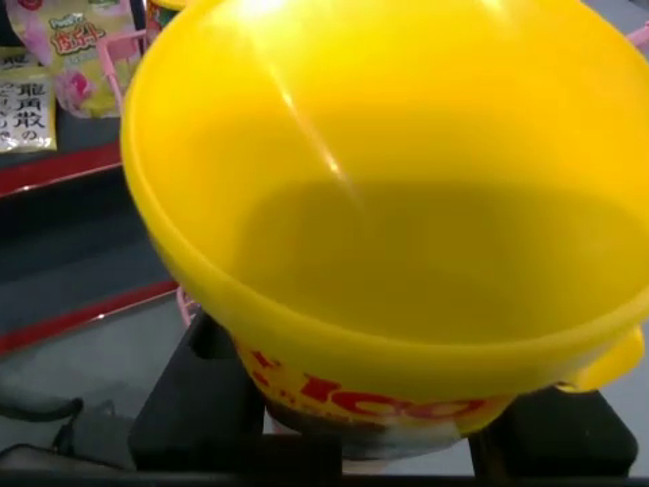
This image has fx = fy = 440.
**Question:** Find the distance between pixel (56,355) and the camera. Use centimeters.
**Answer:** 103.0cm

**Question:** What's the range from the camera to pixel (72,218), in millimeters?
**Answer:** 1083mm

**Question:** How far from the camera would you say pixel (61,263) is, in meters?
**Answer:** 1.029m

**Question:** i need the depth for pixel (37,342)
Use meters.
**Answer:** 1.031m

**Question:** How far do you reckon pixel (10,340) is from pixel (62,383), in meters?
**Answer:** 0.149m

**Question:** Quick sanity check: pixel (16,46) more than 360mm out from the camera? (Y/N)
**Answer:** Y

